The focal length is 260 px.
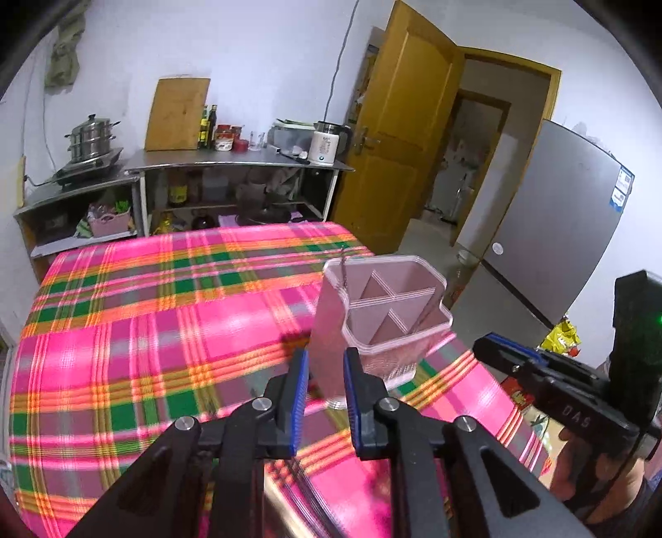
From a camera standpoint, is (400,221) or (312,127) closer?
(312,127)

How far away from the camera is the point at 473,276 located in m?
1.094

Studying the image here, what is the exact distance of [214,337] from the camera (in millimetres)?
314

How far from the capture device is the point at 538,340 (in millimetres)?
825

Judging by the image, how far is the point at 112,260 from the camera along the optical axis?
1.204ft

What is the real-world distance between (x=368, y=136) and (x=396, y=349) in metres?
1.480

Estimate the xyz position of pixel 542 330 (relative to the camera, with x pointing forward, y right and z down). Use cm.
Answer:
(80.1, 92.9, 17.7)

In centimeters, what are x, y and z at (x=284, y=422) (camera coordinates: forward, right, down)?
(7.4, -1.4, 4.4)

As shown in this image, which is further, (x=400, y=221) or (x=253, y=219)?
(x=400, y=221)

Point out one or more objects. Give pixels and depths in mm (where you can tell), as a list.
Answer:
- pink plastic utensil holder (385,319): 288 mm
- wooden door (397,124): 1365 mm
- plaid tablecloth (166,315): 316 mm
- grey fridge (555,232)

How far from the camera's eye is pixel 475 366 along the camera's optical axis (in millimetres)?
381

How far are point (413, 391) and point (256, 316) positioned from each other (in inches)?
9.82

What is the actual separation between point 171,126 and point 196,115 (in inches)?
6.09

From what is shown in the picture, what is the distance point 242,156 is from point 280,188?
400 millimetres

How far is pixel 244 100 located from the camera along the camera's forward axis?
1.143 meters

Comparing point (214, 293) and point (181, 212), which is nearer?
point (214, 293)

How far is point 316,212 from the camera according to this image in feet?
5.151

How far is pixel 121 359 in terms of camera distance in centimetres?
23.7
